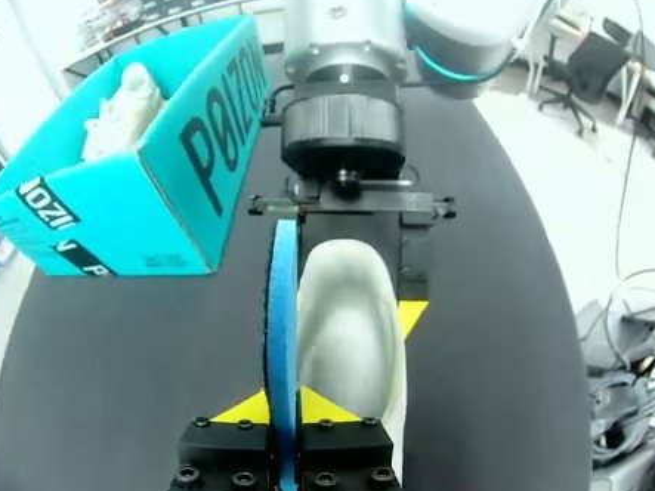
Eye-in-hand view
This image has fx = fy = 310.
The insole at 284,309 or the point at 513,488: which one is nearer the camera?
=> The insole at 284,309.
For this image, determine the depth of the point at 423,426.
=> About 20.7 centimetres.
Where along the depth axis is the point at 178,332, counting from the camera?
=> About 25.9 centimetres.
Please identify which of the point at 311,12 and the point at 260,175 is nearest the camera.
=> The point at 311,12.
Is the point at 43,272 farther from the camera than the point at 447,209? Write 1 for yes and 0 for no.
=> 1
